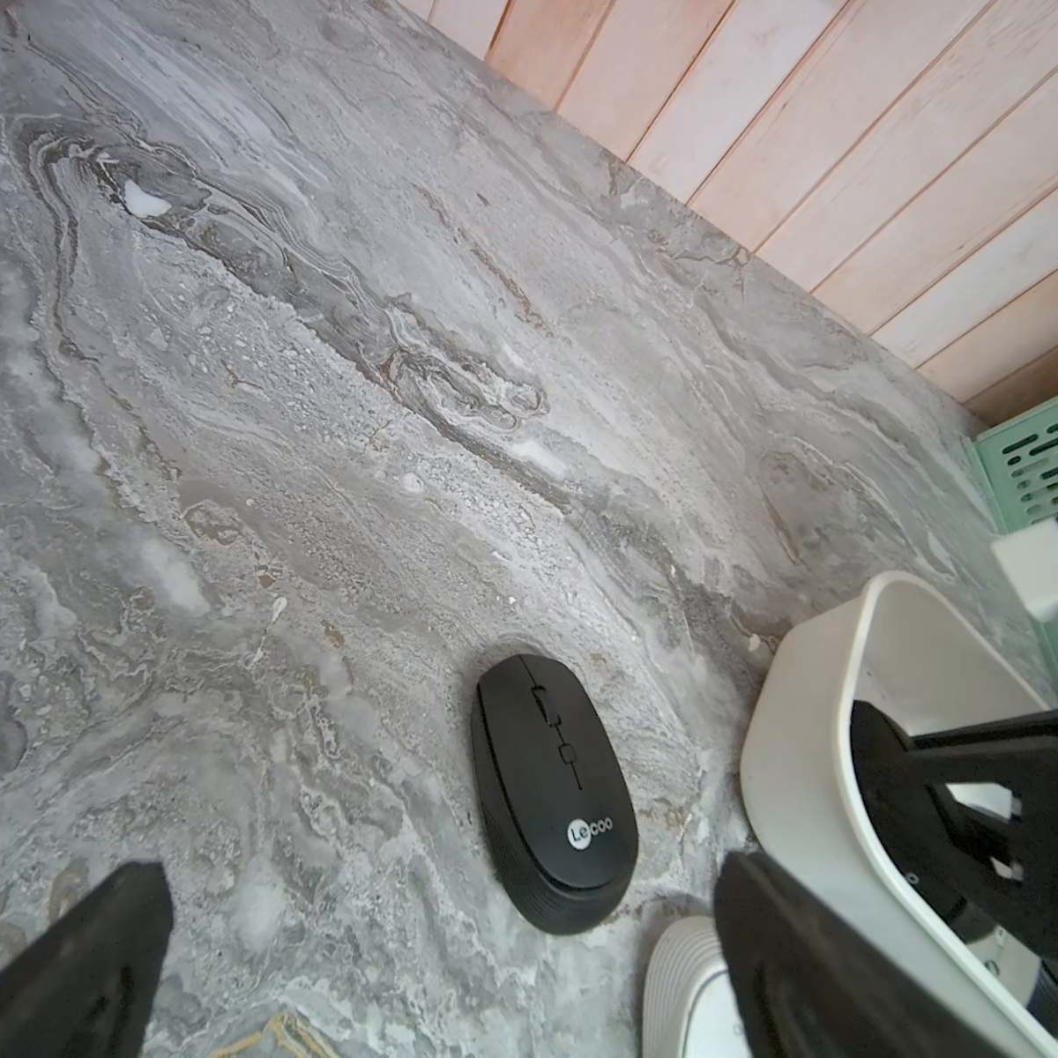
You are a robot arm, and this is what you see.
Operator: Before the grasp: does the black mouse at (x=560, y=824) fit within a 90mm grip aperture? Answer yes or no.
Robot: yes
